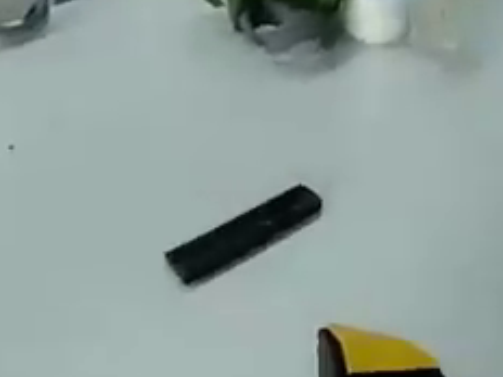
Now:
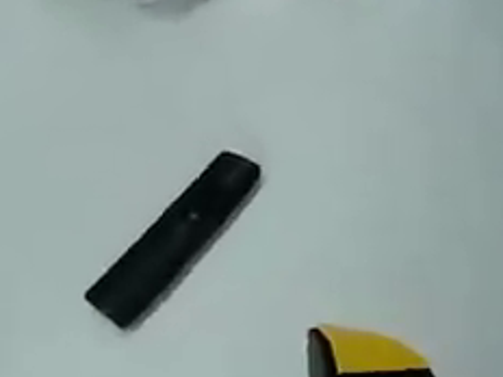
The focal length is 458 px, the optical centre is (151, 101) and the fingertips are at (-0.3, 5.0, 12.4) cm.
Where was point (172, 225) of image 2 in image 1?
[246, 223]
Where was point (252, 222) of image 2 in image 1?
[308, 238]
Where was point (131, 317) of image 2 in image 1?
[195, 277]
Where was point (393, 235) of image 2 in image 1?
[411, 275]
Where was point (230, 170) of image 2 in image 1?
[301, 199]
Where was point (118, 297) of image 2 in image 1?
[191, 261]
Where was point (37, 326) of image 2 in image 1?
[119, 271]
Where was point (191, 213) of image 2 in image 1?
[265, 220]
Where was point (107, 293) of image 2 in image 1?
[184, 256]
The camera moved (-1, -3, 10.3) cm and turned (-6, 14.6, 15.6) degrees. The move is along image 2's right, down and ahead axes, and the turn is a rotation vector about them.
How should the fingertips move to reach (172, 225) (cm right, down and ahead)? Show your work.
Match in image 1: (246, 223)
Lens distortion: small
Without the rotation = (246, 223) rotated by (6, -14.6, -15.6) degrees = (150, 158)
Disparity in y = 158 - 225 = -67 px
Pixels from centre = 158 - 101 = 57 px
Depth = (focal length × move down - pixels from centre × move ahead) / disparity = (458 × (-3) - 57 × 10.3) / (-67) = (-1374 - 587.1) / (-67) = -1961.1 / (-67) = 29.3 cm
Right of the camera ≈ 1.4 cm
Down from the camera ≈ 8.2 cm
Offset = (right, down, depth) - fingertips = (1.4, 8.2, 29.3) - (-0.3, 5.0, 12.4) = (1.7, 3.2, 16.9) cm
Would the fingertips close on that exact spot? no
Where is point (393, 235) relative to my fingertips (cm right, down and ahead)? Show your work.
Match in image 1: (411, 275)
Lens distortion: too large to triangulate
Depth ≈ 26.0 cm
Right of the camera ≈ 15.8 cm
Down from the camera ≈ 8.7 cm
Offset = (right, down, depth) - fingertips = (15.8, 8.7, 26.0) - (-0.3, 5.0, 12.4) = (16.1, 3.7, 13.6) cm
Would the fingertips close on that exact spot? no
